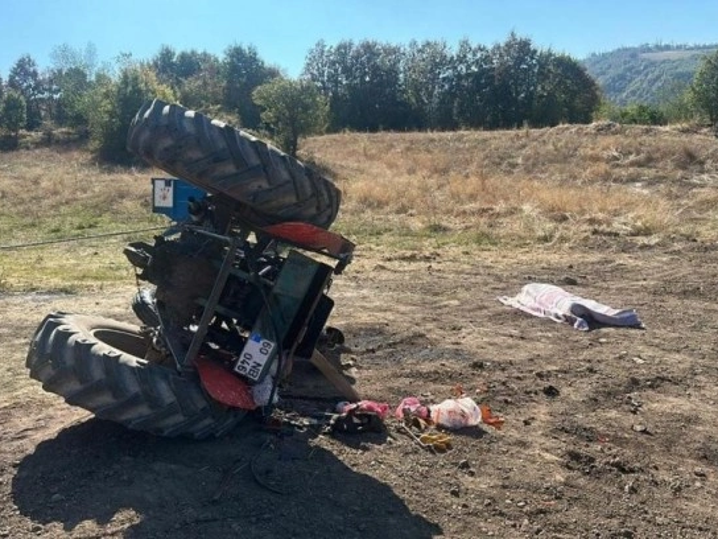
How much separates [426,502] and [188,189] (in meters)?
2.65

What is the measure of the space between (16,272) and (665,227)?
37.9 ft

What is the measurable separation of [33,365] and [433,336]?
12.5ft

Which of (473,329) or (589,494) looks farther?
(473,329)

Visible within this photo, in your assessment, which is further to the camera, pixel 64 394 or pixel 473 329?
pixel 473 329

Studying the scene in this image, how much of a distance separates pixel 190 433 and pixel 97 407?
508 millimetres

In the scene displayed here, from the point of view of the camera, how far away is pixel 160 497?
12.0 ft

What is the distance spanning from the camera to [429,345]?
688cm

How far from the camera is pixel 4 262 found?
1230 cm

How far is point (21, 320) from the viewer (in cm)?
765

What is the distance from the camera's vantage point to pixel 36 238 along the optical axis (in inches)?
632

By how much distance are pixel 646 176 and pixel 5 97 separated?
4672cm

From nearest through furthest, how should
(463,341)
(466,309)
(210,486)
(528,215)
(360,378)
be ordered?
(210,486), (360,378), (463,341), (466,309), (528,215)

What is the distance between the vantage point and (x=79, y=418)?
4706mm

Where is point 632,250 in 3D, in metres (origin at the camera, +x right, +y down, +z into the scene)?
(4.70, -0.33, 13.21)

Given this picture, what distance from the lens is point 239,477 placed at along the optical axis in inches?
153

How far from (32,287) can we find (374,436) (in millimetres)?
6636

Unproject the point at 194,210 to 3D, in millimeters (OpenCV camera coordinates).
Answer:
(-966, -345, 4529)

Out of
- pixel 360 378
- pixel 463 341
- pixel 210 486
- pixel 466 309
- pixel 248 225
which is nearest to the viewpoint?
pixel 210 486

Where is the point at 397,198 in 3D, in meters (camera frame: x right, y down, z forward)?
(0.97, -1.76, 19.20)

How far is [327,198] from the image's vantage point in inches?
178

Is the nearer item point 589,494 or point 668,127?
point 589,494

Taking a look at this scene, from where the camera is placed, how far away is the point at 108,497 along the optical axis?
12.0 feet
